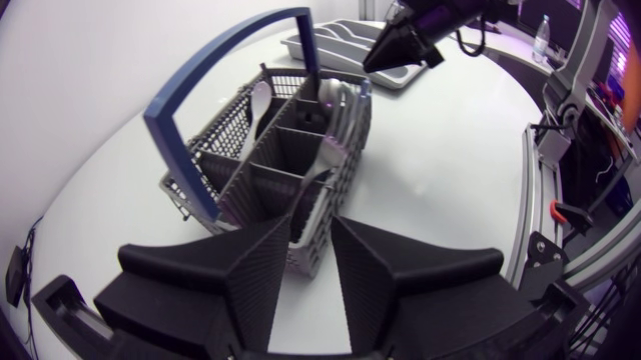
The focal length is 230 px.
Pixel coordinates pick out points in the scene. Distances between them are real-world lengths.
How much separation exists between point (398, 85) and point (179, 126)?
470mm

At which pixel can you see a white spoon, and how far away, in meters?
[258,100], 0.264 meters

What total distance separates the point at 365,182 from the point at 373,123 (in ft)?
0.414

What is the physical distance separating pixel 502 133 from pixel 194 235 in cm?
57.0

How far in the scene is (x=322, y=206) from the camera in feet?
0.616

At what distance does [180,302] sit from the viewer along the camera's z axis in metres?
0.034

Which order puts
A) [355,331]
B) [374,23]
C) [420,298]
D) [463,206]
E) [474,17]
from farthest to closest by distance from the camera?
[374,23], [463,206], [474,17], [355,331], [420,298]

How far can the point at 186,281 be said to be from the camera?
38mm

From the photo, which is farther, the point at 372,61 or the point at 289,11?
the point at 372,61

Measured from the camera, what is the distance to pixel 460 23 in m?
0.189

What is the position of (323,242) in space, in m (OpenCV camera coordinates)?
(0.012, 0.080, 0.218)

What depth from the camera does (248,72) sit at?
56.5 centimetres

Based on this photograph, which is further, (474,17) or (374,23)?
(374,23)

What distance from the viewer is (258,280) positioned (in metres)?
0.063

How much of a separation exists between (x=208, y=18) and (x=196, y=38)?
0.259ft

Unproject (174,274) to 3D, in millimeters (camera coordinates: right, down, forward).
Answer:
(-29, 23, 37)

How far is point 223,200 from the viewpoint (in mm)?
192

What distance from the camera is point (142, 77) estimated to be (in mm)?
502
